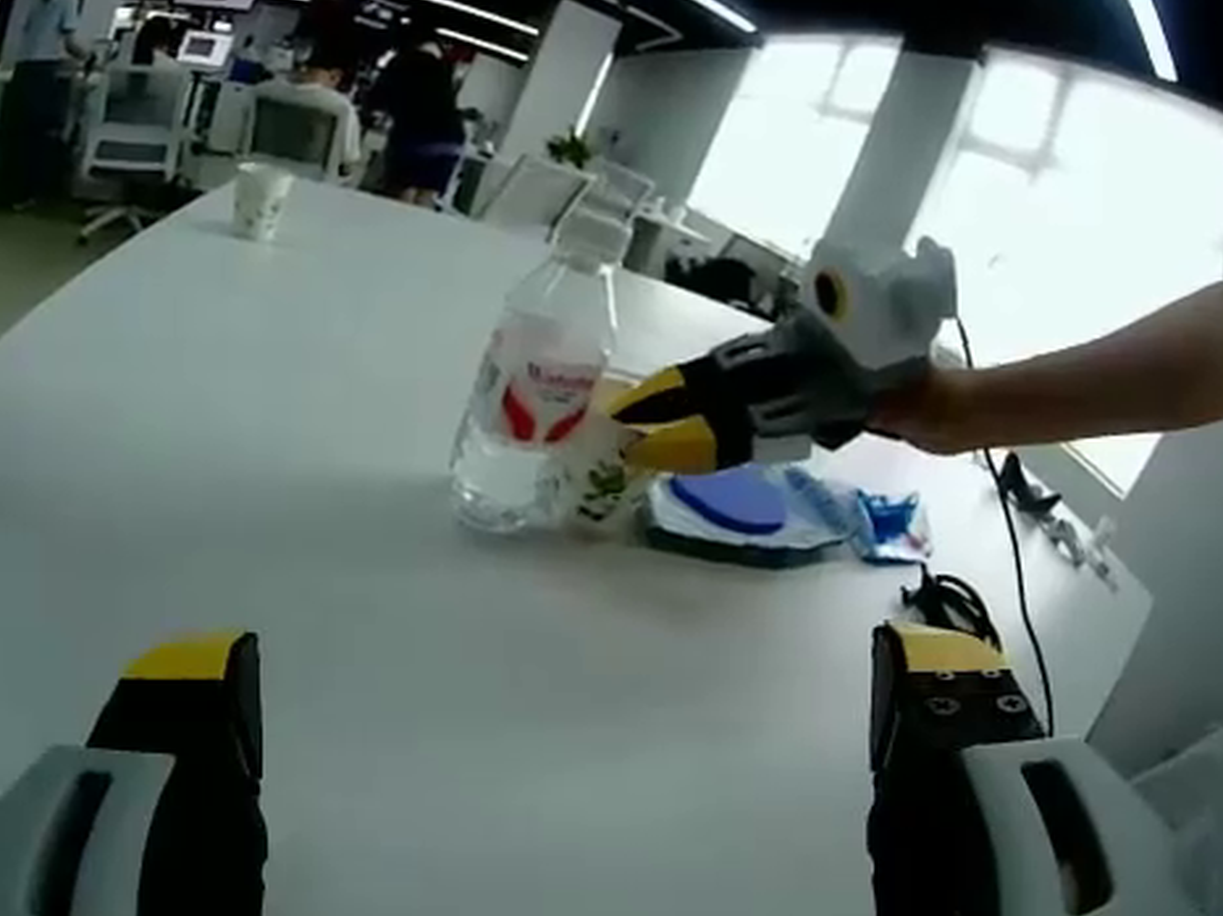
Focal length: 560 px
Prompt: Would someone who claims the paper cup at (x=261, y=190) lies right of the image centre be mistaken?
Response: yes

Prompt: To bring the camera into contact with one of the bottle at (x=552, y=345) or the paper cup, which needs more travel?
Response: the paper cup

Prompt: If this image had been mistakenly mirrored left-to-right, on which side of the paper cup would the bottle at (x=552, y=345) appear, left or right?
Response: left

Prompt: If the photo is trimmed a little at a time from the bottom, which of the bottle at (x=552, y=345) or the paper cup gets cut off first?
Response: the bottle

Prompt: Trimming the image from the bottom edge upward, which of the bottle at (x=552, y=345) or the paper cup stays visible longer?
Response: the paper cup

